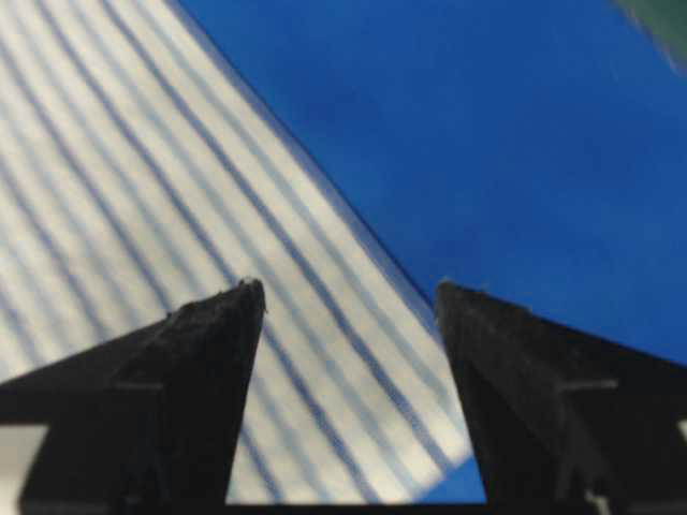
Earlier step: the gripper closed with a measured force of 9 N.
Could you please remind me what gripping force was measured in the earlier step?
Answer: 9 N
what depth is the towel at (130,193) at
Reply in plain English.
Answer: The towel at (130,193) sits 31 centimeters from the camera.
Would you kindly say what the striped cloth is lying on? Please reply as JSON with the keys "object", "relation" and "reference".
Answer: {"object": "striped cloth", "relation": "on", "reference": "blue surface"}
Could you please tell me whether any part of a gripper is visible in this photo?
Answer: Yes, it is.
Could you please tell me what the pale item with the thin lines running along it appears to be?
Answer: A striped cloth
Is the gap between the camera and the spot at (500,141) smaller than 15 centimeters? Write 1 for yes and 0 for no.
Answer: 0
